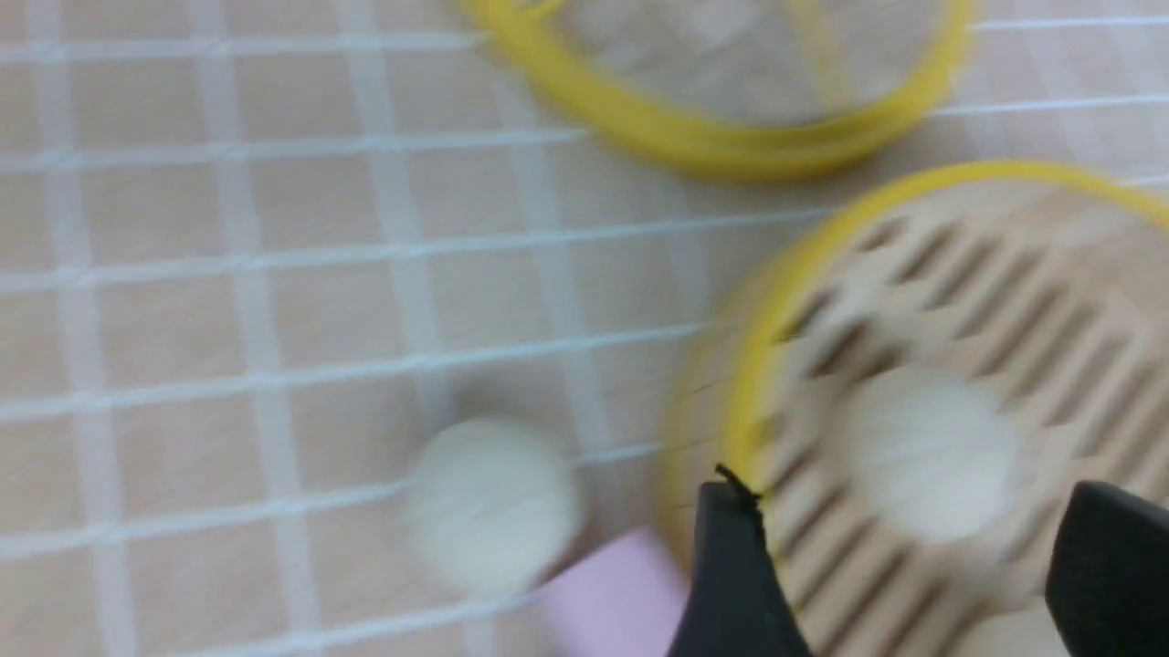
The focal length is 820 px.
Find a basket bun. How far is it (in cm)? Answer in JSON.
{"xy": [927, 453], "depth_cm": 22.7}
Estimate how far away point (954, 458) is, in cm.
22.6
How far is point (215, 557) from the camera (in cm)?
23.3
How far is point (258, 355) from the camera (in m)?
0.25
